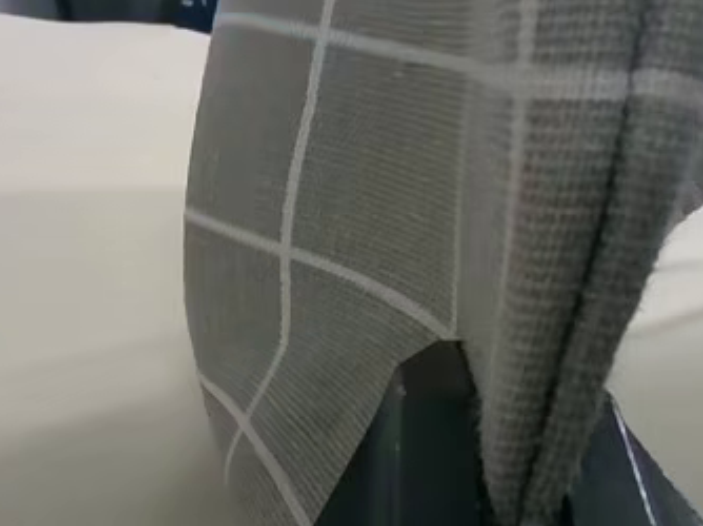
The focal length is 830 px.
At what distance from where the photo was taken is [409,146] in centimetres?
12.0

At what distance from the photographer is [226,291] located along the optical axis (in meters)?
0.168

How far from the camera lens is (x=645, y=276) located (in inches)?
2.39

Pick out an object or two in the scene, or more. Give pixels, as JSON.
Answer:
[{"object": "grey plaid pouch", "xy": [468, 171]}]

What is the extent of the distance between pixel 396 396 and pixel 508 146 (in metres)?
0.024

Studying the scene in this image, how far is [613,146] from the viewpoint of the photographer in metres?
0.059

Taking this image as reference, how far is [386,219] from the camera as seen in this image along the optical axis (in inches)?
4.77

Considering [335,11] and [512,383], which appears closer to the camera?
[512,383]

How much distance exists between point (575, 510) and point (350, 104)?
0.088 meters

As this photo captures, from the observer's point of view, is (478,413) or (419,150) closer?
(478,413)

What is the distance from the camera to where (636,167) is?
0.059 meters

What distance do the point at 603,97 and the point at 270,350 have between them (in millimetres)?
94

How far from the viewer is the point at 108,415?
19.5cm

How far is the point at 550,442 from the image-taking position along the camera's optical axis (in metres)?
0.061

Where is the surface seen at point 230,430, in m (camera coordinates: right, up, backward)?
(-0.022, -0.031, -0.152)

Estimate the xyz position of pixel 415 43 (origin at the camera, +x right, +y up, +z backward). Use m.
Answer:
(0.009, 0.032, -0.122)

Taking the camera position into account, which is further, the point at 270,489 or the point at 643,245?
the point at 270,489
